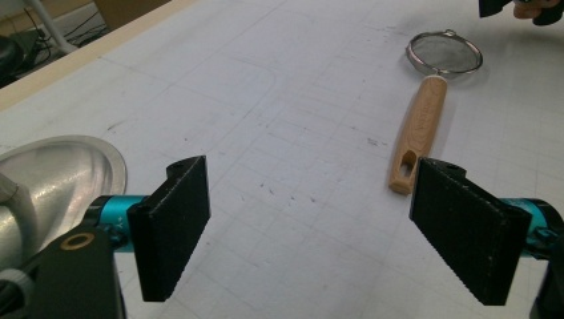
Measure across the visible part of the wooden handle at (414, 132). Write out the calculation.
Physical size ≈ 2.3 cm
Edges: (403, 128), (433, 139)
Apparent size = sqrt((433 - 403)^2 + (139 - 128)^2) = 32 px
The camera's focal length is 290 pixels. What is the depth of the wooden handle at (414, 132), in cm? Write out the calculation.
Depth = focal length * physical size / apparent size = 290 * 2.3 / 32 = 20.8 cm
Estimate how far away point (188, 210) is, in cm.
8.6
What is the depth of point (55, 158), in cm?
24.1
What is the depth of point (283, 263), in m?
0.175
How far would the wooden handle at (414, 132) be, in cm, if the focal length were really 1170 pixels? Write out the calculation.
Depth = focal length * physical size / apparent size = 1170 * 2.3 / 32 = 84.1 cm
